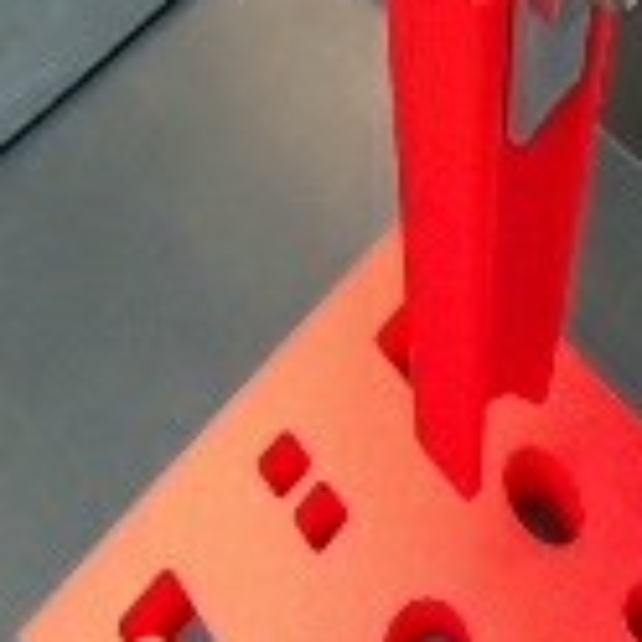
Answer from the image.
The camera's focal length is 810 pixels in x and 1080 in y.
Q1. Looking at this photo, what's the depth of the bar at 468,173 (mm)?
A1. Maybe 140 mm.

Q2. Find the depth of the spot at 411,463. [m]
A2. Looks like 0.350 m.

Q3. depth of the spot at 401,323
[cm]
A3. Roughly 38.6 cm from the viewpoint.

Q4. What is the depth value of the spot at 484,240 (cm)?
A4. The depth is 15.3 cm.

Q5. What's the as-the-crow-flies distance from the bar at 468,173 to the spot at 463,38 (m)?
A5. Estimated: 0.025 m.

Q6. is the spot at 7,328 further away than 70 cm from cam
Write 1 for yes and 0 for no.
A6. 0

